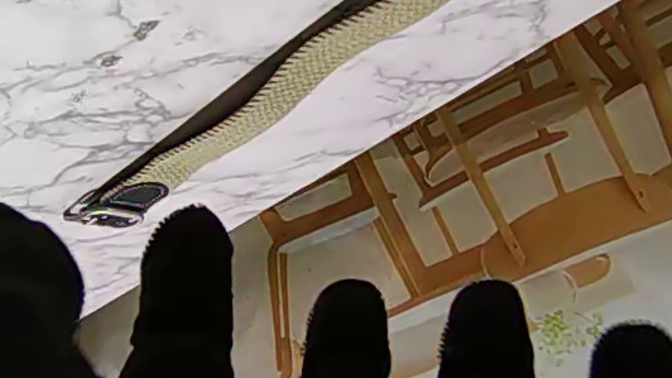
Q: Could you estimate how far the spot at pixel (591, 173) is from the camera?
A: 645 millimetres
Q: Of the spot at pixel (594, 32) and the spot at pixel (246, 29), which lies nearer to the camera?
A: the spot at pixel (246, 29)
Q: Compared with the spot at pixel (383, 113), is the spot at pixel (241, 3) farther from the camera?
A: nope
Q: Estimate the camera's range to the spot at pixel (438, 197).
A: 696 millimetres
